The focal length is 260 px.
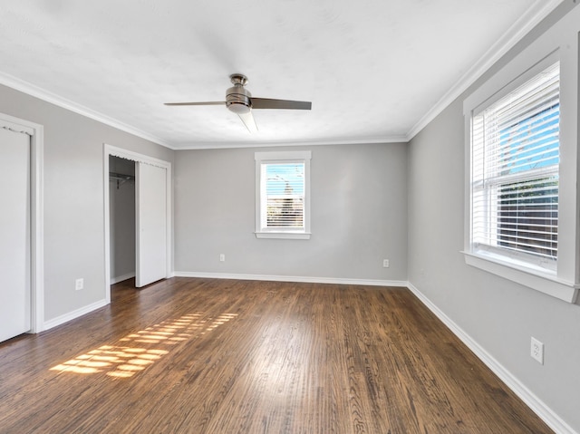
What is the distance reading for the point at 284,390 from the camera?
5.86 feet

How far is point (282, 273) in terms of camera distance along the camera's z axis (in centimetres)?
460

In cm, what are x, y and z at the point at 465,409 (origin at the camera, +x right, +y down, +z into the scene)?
(107, 117, 161)

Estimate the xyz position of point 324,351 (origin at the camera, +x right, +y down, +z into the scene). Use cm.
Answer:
(30, 116, 228)

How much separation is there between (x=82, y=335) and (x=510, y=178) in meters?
3.93

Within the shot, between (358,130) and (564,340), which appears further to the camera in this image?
(358,130)

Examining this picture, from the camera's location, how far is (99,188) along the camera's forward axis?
3.33m

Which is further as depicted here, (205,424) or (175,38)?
(175,38)

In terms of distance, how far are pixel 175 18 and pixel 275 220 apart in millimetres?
3324

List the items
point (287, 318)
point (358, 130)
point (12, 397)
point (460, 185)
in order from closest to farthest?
1. point (12, 397)
2. point (460, 185)
3. point (287, 318)
4. point (358, 130)

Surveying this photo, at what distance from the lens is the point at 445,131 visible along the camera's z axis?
112 inches

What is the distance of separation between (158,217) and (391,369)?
4.03 meters

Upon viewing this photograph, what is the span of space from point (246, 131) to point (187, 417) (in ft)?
11.2

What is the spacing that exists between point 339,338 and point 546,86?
2.39 m

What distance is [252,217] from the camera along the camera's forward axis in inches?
183

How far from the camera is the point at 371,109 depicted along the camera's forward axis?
307cm

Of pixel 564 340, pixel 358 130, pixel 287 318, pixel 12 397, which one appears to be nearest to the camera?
pixel 564 340

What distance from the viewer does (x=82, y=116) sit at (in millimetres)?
3098

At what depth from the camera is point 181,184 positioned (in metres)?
4.83

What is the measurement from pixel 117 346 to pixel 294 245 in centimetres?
280

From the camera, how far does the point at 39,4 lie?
1.53 meters

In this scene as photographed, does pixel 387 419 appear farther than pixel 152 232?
No

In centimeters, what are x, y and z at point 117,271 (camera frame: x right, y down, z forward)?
(-297, 94, 455)
